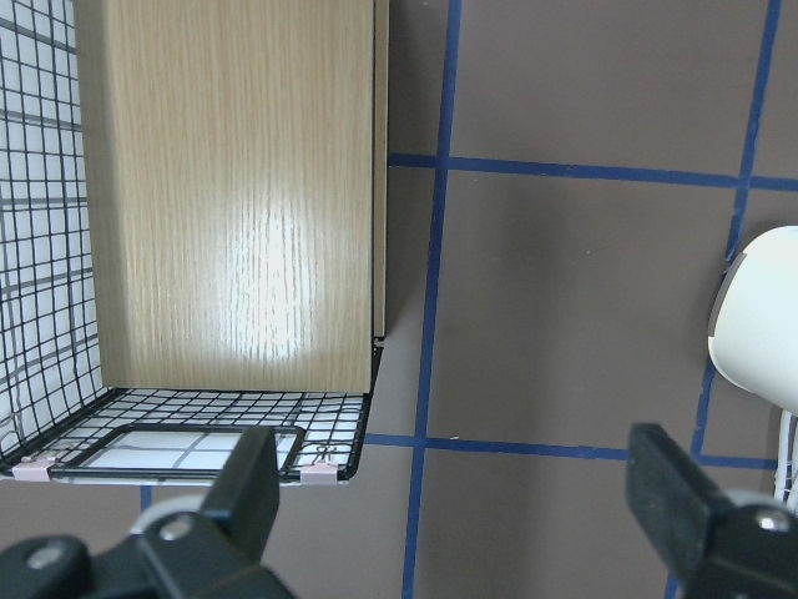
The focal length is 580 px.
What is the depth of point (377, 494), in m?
0.499
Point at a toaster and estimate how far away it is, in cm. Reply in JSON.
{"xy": [758, 328], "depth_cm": 43.3}
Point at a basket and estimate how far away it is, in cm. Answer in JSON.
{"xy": [327, 416], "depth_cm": 41.0}
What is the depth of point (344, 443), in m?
0.359
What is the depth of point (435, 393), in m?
0.488
